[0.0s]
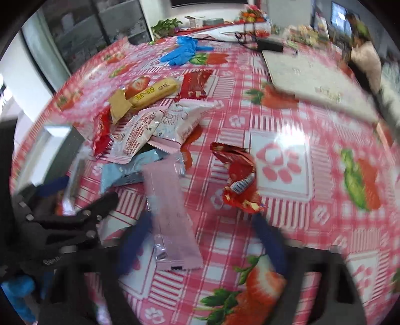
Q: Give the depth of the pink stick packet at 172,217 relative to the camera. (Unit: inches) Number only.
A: 4.6
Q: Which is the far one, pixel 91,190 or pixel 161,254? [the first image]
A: pixel 91,190
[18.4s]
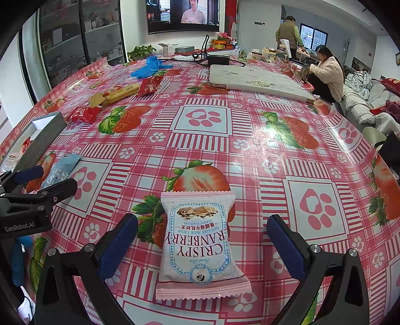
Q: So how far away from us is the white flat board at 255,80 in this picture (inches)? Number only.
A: 11.5
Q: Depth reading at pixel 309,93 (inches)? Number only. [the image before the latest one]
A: 6.3
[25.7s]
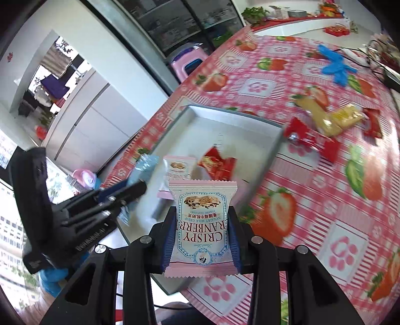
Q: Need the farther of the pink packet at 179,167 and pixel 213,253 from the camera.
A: pink packet at 179,167
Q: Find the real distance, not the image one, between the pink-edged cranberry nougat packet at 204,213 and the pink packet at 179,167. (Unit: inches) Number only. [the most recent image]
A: 6.2
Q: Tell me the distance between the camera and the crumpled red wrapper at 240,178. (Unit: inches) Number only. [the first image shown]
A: 3.9
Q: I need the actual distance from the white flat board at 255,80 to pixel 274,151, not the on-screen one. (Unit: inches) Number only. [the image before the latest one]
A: 9.0
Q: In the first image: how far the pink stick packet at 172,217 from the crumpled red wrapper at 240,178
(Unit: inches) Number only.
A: 2.4
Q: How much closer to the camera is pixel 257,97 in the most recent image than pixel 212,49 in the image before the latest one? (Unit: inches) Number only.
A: 79.9
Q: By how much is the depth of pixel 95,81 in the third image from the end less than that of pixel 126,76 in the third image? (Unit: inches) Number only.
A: 22.9
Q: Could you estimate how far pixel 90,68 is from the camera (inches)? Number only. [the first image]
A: 12.9
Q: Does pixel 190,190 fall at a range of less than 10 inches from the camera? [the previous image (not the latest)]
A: Yep.
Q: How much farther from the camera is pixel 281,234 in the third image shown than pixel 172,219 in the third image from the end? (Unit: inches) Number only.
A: 2.0
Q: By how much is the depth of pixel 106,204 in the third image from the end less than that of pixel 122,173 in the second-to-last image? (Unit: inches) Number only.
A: 1.0
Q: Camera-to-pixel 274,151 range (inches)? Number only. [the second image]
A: 6.3
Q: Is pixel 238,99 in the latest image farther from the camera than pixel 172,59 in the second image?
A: Nope.
